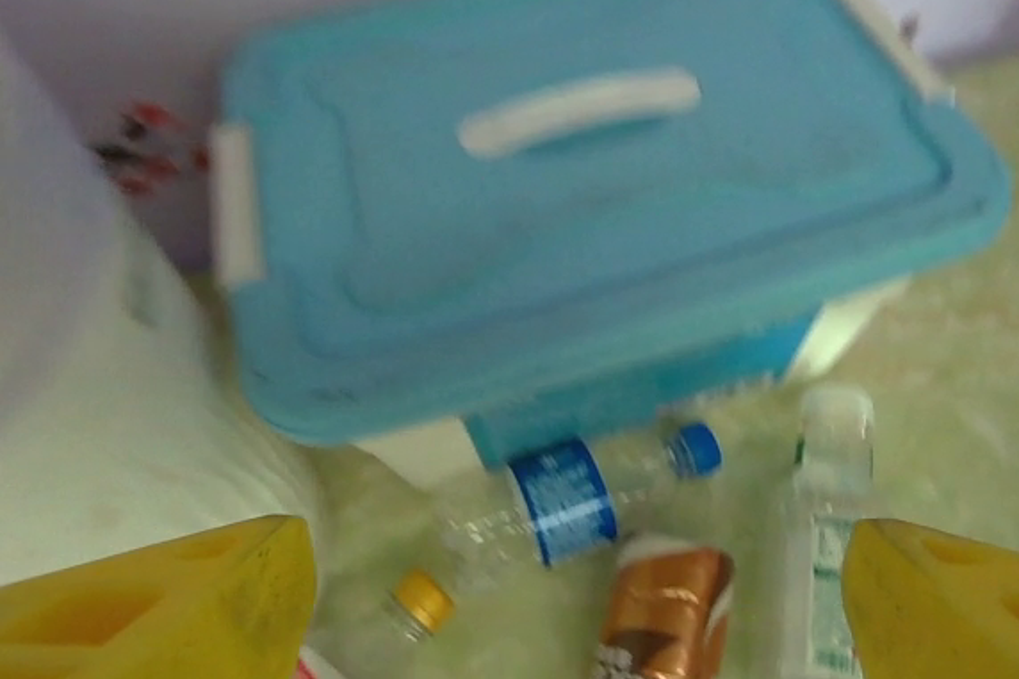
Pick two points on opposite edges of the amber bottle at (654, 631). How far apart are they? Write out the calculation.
Physical span: about 5.5 cm
Edge pixels: (604, 622), (722, 645)
Span in the image = sqrt((722 - 604)^2 + (645 - 622)^2) = 120 px
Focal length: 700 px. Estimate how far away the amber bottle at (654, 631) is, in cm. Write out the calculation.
Distance = focal length * physical span / span in the image = 700 * 5.5 / 120 = 32.1 cm
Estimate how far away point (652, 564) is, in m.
0.331
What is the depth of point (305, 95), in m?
0.341
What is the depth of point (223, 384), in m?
0.271
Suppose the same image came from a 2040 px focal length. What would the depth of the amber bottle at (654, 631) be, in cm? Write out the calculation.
Distance = focal length * physical span / span in the image = 2040 * 5.5 / 120 = 93.5 cm
